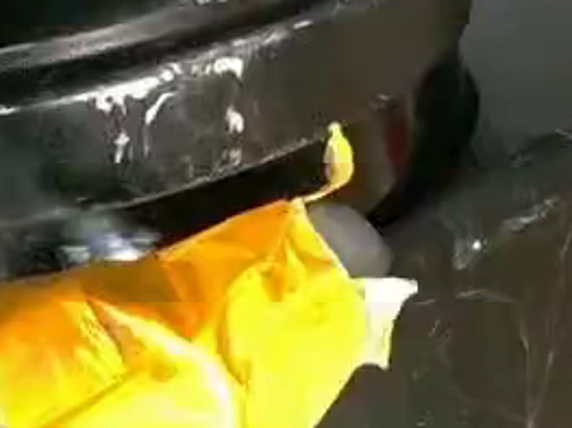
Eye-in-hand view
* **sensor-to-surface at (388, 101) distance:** 13.6 cm
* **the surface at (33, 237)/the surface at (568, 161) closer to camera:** The surface at (33, 237)
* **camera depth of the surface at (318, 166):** 13.4 cm
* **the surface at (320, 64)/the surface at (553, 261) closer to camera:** The surface at (320, 64)
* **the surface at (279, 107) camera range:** 12.3 cm
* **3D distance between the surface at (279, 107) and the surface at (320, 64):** 0.8 cm
